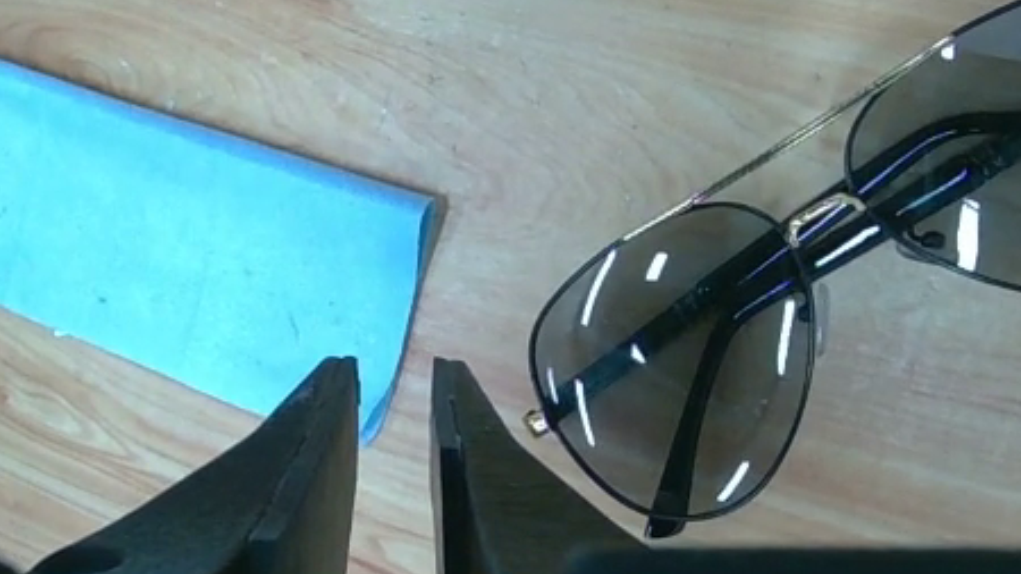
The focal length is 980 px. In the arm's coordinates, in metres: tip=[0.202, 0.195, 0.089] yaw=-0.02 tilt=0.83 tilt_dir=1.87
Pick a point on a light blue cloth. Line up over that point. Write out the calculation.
Light blue cloth: pixel (209, 252)
Spot straight below the gripper: (517, 316)
Offset right in the picture ≈ -0.078 m
Offset up in the picture ≈ 0.012 m
Picture right, in the arm's axes = (cos(yaw), sin(yaw)) = (cos(-0.02), sin(-0.02)) = (1.000, -0.020)
Picture up, in the arm's axes = (-sin(yaw), cos(yaw)) = (0.020, 1.000)
Move = offset right * picture right + offset up * picture up = -0.078 * (1.000, -0.020) + 0.012 * (0.020, 1.000) = (-0.078, 0.014) m
Goal = tip + move = (0.202, 0.195) + (-0.078, 0.014) = (0.124, 0.209) m
Length of the move = sqrt((-0.078)^2 + 0.014^2) = 0.079 m
Lined up before moving (within 0.02 m)? 0.079 >= 0.02, so no
